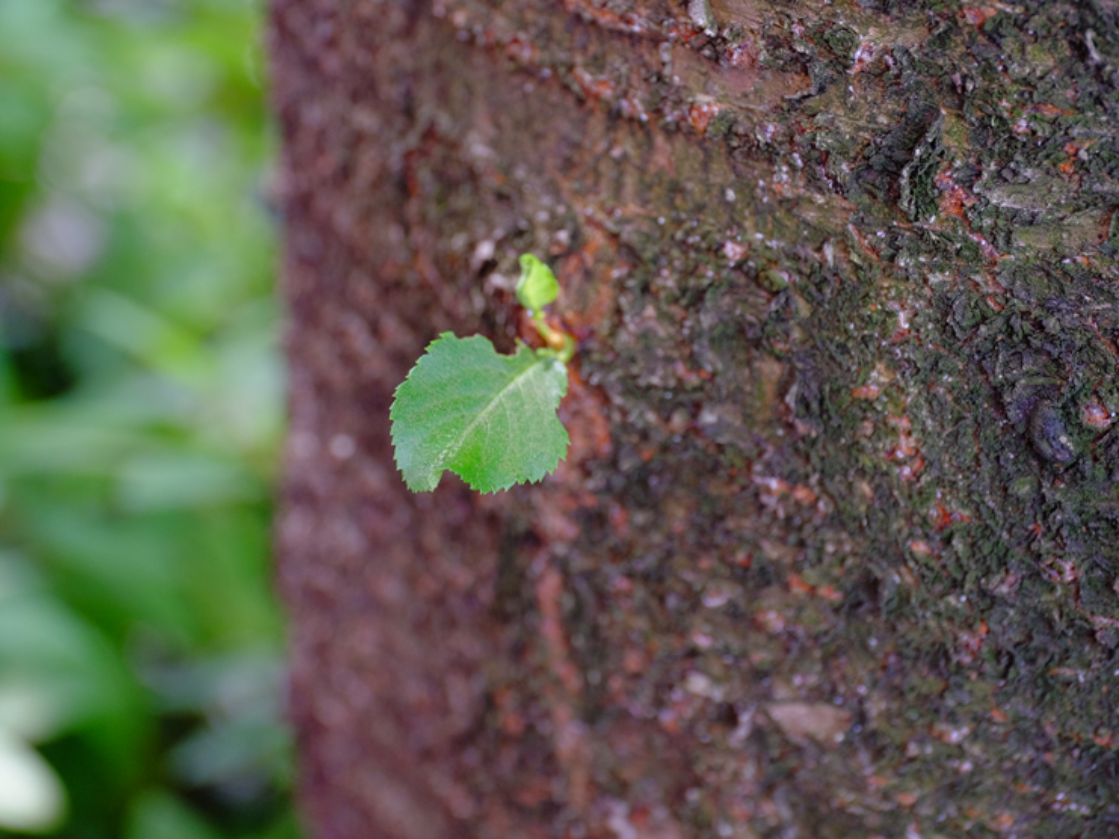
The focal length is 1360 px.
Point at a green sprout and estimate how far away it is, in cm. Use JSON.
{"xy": [485, 402], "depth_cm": 21.4}
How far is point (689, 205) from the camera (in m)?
0.232
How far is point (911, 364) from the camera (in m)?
0.220
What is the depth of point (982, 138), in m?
0.209
